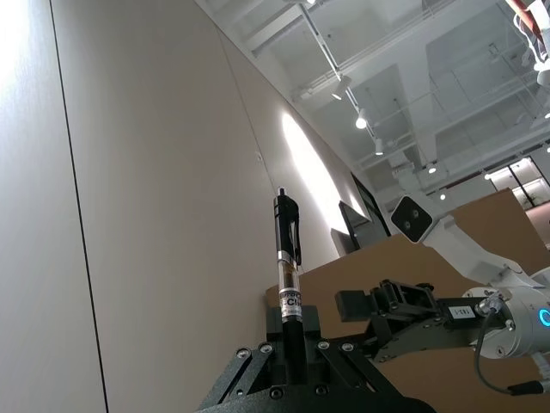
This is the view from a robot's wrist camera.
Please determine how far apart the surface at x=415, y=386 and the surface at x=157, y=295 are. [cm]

They're about 13.9 cm apart.

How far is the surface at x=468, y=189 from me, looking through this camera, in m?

Looks like 1.807 m.

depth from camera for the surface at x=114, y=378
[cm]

It's 10.8 cm away.

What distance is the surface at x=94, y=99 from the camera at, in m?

Around 0.161 m.

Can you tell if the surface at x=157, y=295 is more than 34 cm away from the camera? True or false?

False

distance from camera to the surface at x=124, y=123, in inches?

6.8 in.

